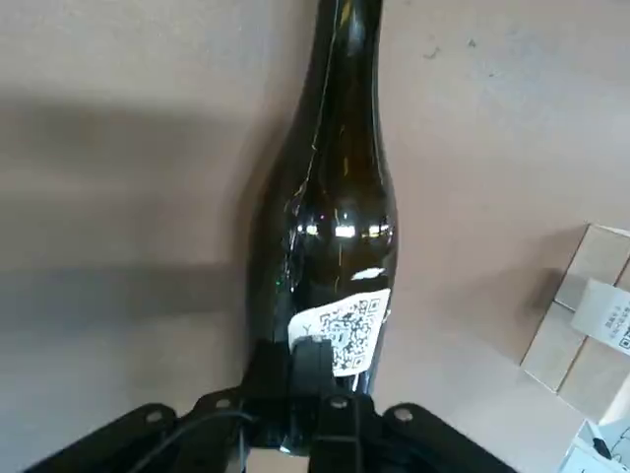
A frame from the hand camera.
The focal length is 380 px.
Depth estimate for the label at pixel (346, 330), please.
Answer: 18.9 cm
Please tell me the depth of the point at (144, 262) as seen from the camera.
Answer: 22.0 cm
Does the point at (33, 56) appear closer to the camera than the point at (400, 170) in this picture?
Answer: Yep
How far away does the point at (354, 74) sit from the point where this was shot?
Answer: 17.3 cm
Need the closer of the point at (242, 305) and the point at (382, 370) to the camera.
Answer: The point at (242, 305)
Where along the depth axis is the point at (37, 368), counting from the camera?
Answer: 21.5 cm
